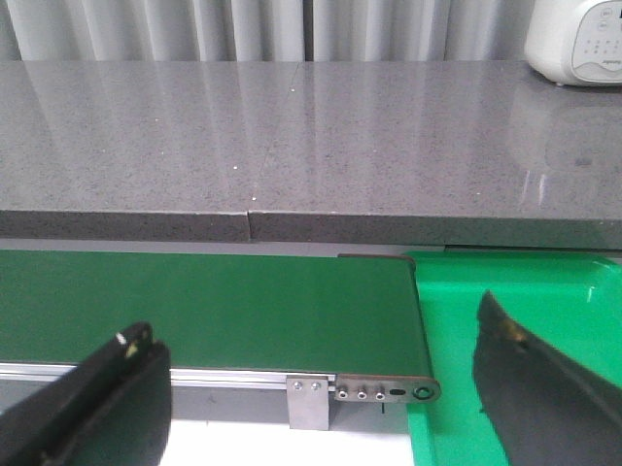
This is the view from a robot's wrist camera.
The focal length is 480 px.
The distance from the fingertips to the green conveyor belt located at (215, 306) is 0.340 m.
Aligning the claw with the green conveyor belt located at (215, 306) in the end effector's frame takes 0.091 m left and 0.157 m down.
